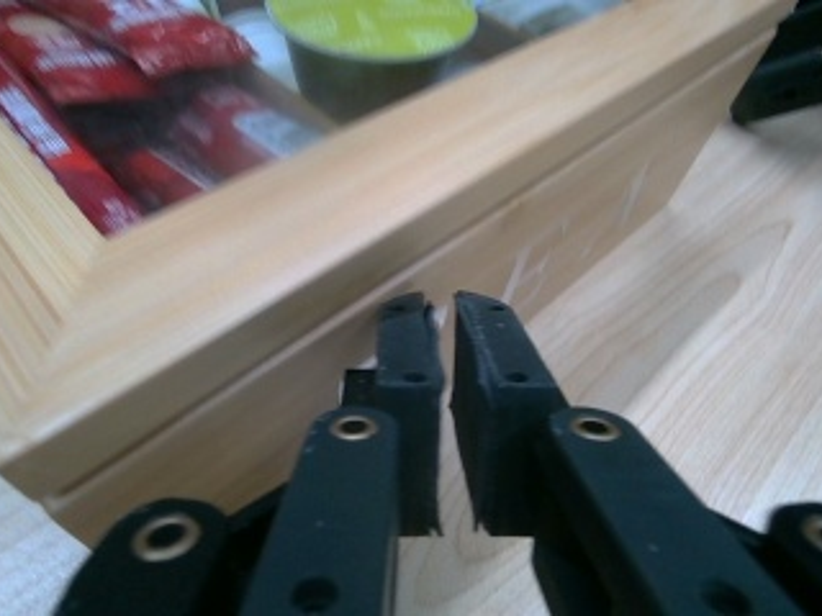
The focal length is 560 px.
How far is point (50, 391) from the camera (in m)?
0.07
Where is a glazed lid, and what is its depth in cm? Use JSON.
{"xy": [355, 29], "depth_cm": 13.3}
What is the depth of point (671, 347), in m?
0.19
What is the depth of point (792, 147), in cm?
27.2
